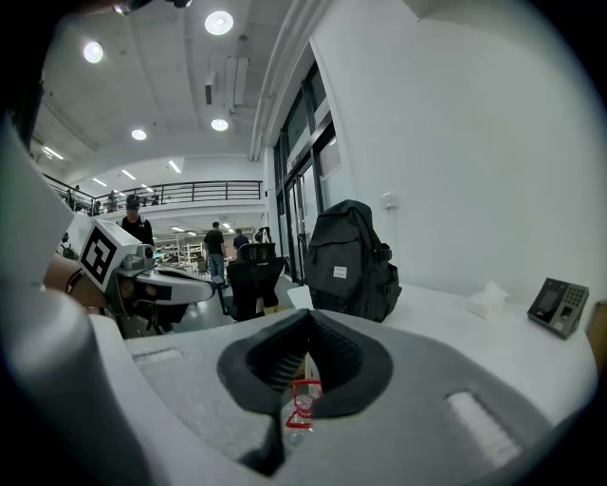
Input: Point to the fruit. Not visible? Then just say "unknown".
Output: unknown
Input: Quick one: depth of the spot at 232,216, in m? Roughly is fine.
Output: approx. 5.5 m
